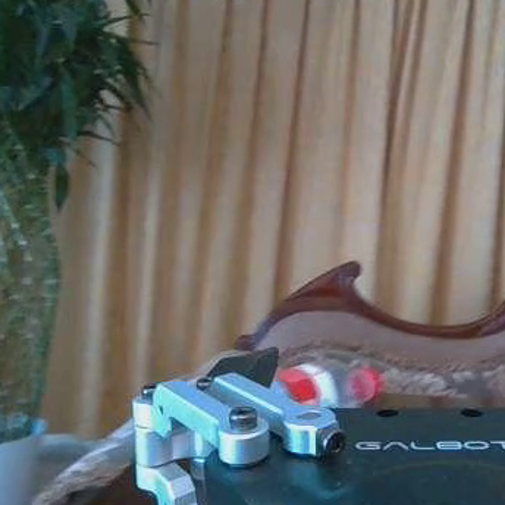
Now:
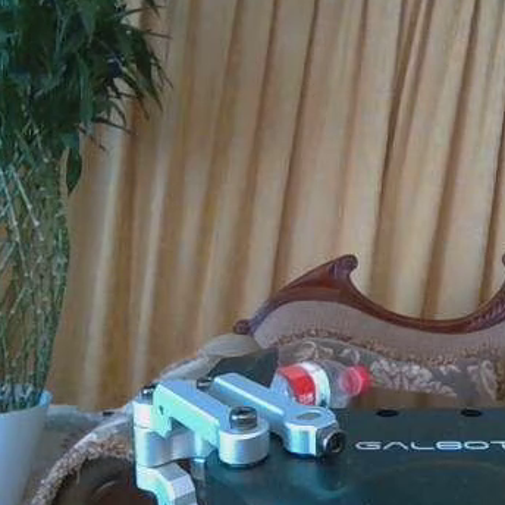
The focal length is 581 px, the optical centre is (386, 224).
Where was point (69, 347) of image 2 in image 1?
[66, 373]
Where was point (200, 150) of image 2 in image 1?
[194, 162]
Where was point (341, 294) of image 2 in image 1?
[346, 303]
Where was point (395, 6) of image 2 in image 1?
[388, 6]
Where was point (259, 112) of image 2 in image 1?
[253, 120]
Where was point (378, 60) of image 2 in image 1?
[373, 62]
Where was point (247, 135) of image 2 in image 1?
[242, 145]
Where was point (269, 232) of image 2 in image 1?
[268, 244]
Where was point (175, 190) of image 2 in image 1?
[170, 204]
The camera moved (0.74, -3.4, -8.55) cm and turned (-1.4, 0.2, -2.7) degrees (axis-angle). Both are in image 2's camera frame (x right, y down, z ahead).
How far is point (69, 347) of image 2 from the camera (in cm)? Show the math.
Match in image 1: (66, 373)
Lens distortion: small
Without the rotation = (66, 373) rotated by (1.4, -0.2, 2.7) degrees = (59, 343)
Shift in x = 59 - 69 = -10 px
Pixels from centre = 59 - 386 = -327 px
Depth = (focal length * move right - pixels from centre * move ahead) / shift = (581 * 0.74 - (-327) * (-8.55)) / (-10) = (429.94 - 2795.85) / (-10) = -2365.91 / (-10) = 236.6 cm
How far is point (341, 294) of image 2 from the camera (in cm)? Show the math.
Match in image 1: (346, 303)
Lens distortion: small
Without the rotation = (346, 303) rotated by (1.4, -0.2, 2.7) degrees = (341, 287)
Shift in y = 287 - 294 = -7 px, too small to triangulate
Depth by eye ~ 191.2 cm
